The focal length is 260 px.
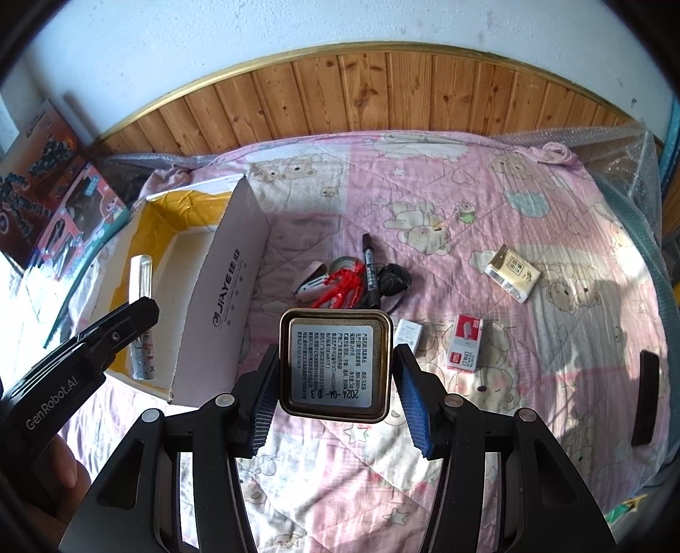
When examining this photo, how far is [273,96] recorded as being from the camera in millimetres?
452

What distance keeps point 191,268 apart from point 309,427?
33.7 cm

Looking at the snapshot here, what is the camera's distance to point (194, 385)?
22.9cm

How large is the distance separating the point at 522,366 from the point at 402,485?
212 mm

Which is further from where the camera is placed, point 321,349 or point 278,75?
point 278,75

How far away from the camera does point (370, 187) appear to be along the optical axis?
0.449 meters

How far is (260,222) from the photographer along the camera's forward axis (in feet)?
1.304

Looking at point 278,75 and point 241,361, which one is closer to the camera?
point 241,361

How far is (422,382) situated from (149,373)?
0.154 m

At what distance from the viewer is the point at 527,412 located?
61 mm

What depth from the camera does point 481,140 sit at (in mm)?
474

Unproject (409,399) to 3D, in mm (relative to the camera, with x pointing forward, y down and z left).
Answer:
(88, 44, -27)

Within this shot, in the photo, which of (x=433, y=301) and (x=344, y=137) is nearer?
(x=433, y=301)

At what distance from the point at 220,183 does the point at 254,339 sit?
236mm

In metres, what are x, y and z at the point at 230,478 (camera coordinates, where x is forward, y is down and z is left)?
(0.046, 0.047, 0.025)

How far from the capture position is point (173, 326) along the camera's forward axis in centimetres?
37.1

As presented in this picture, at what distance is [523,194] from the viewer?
1.321ft

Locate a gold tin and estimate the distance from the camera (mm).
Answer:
(335,365), 102 mm
